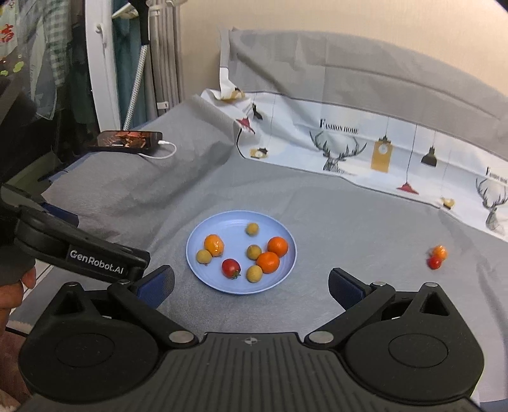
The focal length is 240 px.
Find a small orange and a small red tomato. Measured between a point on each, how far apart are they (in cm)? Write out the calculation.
Small orange: pixel (269, 262), depth ~ 38.4 cm
Small red tomato: pixel (231, 269), depth ~ 37.4 cm
Offset in the image plane ~ 6.1 cm
Depth offset = 38.4 - 37.4 = 1.0 cm
Straight-line distance = sqrt(offset in the image plane**2 + depth offset**2) = sqrt(6.1**2 + 1.0**2) = 6.2 cm
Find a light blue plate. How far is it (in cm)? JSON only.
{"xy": [230, 225], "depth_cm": 47.2}
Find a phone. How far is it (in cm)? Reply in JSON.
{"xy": [110, 140], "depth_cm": 41.1}
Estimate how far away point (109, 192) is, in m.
0.344
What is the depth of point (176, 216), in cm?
48.8
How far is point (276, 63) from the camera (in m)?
0.647
